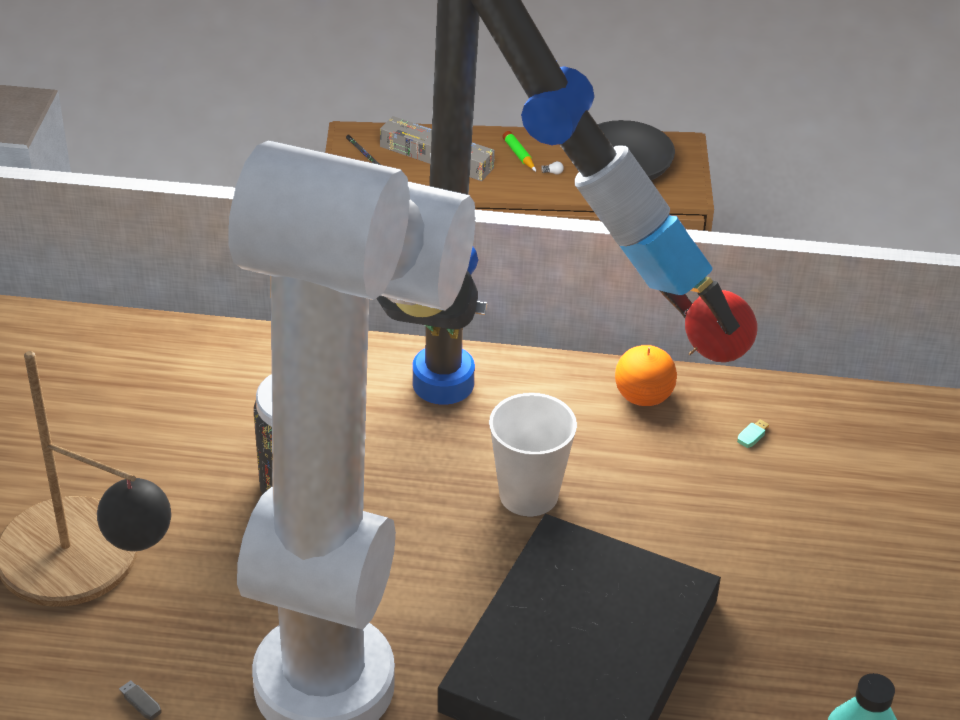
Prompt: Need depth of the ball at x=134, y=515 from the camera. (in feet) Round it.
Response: 5 feet.

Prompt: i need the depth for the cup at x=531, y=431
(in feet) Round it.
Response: 6 feet.

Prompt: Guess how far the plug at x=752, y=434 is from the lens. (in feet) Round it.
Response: 7 feet.

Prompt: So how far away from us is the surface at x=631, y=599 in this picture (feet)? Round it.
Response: 6 feet.

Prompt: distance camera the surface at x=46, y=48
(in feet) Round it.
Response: 13 feet.

